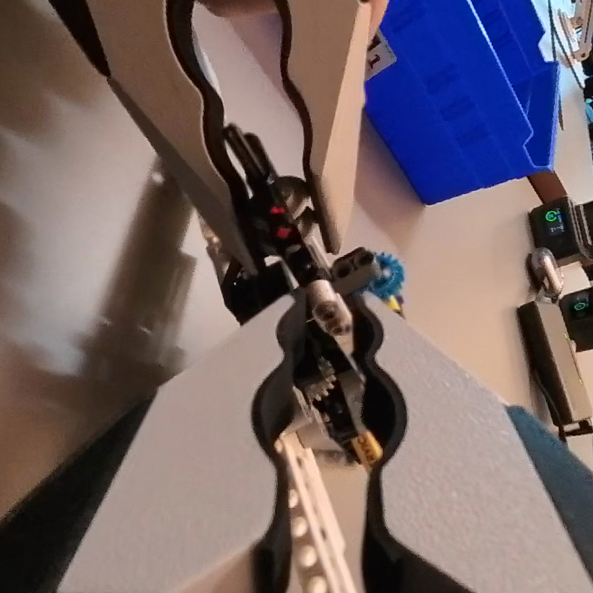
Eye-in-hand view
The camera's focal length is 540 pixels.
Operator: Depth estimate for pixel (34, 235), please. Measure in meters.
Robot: 0.209 m
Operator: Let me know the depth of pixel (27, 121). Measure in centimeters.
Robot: 22.2 cm
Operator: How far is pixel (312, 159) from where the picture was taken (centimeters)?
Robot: 15.1 cm
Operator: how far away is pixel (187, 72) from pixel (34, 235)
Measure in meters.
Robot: 0.096 m
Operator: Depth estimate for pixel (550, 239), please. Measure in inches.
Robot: 25.8 in
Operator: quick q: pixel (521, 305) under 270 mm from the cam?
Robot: no
